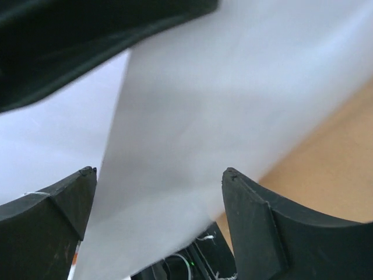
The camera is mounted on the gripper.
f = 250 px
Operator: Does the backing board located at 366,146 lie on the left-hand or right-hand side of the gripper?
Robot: Right, no doubt.
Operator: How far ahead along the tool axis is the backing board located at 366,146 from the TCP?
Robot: Approx. 0.110 m.
